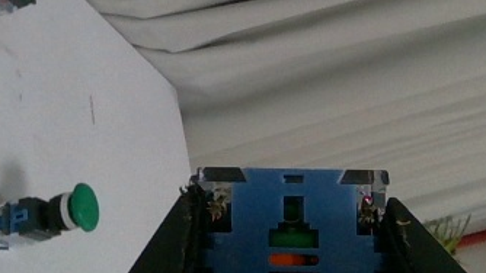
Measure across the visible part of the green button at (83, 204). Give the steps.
Real span ~ 3.5 cm
Endpoints: (83, 183), (83, 230)
Apparent span = 230 - 183 = 47 px
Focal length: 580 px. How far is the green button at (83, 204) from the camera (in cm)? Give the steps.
Distance = focal length * real span / apparent span = 580 * 3.5 / 47 = 43.2 cm
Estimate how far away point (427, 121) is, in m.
1.21
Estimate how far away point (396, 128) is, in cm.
121.2
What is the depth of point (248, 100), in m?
1.07
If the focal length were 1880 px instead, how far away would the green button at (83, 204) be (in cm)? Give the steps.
Distance = focal length * real span / apparent span = 1880 * 3.5 / 47 = 140.0 cm
